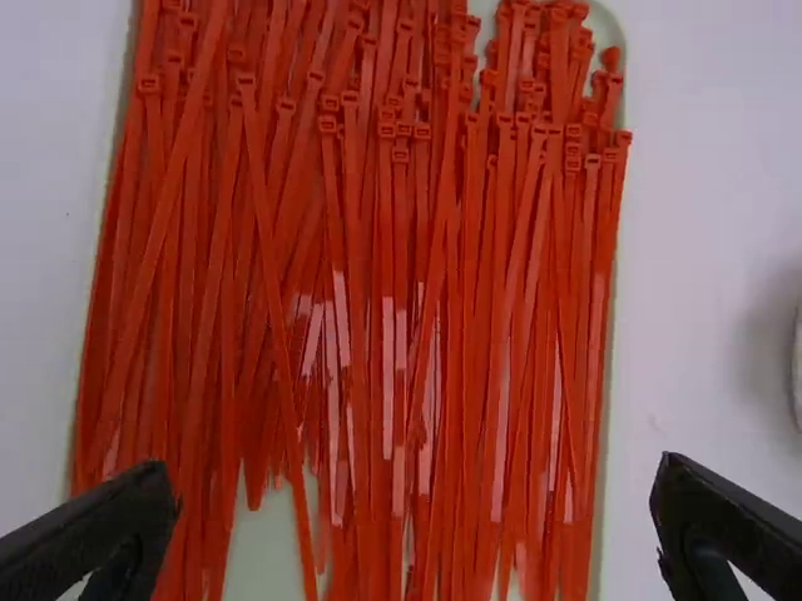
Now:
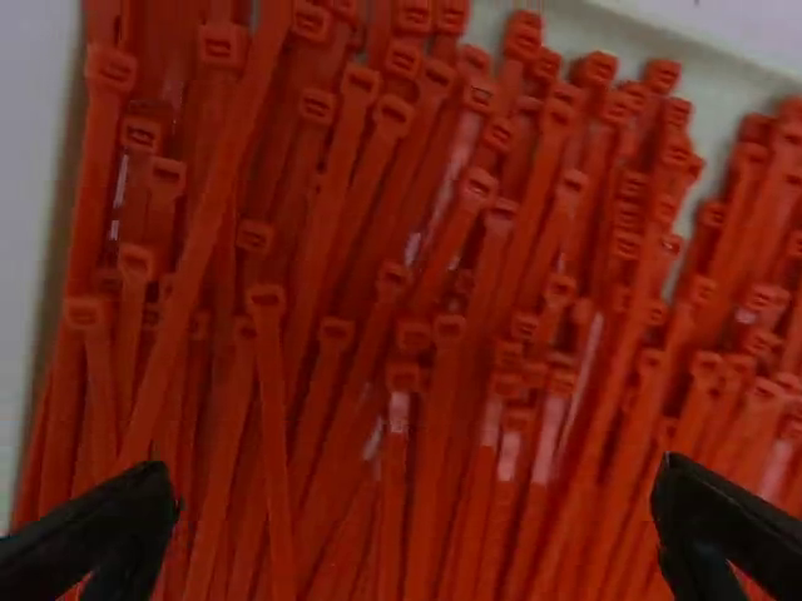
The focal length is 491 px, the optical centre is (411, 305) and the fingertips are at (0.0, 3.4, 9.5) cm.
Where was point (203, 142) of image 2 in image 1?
[206, 1]
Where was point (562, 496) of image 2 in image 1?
[435, 223]
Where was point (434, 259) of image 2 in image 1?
[336, 64]
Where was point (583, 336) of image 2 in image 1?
[430, 111]
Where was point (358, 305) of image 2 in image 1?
[298, 92]
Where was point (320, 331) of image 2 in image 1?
[277, 105]
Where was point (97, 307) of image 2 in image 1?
[155, 77]
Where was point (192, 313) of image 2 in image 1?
[205, 88]
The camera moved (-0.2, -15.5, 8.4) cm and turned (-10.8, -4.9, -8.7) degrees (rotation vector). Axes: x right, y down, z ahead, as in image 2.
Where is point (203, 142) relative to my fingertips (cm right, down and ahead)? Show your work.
Match in image 1: (206, 1)
Lens distortion: small
Without the rotation = (206, 1) rotated by (10.8, 4.9, 8.7) degrees = (287, -163)
Disparity in y = -163 − 142 = -305 px
Pixels from centre = -163 − 305 = -468 px
Depth = (focal length × move down − pixels from centre × move ahead) / disparity = (491 × (-15.5) − (-468) × 8.4) / (-305) = (-7610.5 − (-3931.2)) / (-305) = -3679.3 / (-305) = 12.1 cm
Right of the camera = (x − centre x) × depth / focal length = (203 − 411) × 12.1 / 491 = -5.1 cm
Down from the camera = (y − centre y) × depth / focal length = (142 − 305) × 12.1 / 491 = -4.0 cm
From the fingertips = (right, down, depth) − fingertips = (-5.1, -4.0, 12.1) − (0.0, 3.4, 9.5) = (-5.1, -7.4, 2.6) cm
Between the fingers? no
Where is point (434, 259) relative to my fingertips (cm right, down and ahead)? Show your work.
Match in image 1: (336, 64)
Lens distortion: small
Without the rotation = (336, 64) rotated by (10.8, 4.9, 8.7) degrees = (421, -69)
Disparity in y = -69 − 259 = -328 px
Pixels from centre = -69 − 305 = -374 px
Depth = (focal length × move down − pixels from centre × move ahead) / disparity = (491 × (-15.5) − (-374) × 8.4) / (-328) = (-7610.5 − (-3141.6)) / (-328) = -4468.9 / (-328) = 13.6 cm
Right of the camera = (x − centre x) × depth / focal length = (434 − 411) × 13.6 / 491 = 0.6 cm
Down from the camera = (y − centre y) × depth / focal length = (259 − 305) × 13.6 / 491 = -1.3 cm
From the fingertips = (right, down, depth) − fingertips = (0.6, -1.3, 13.6) − (0.0, 3.4, 9.5) = (0.6, -4.7, 4.1) cm
Between the fingers? no
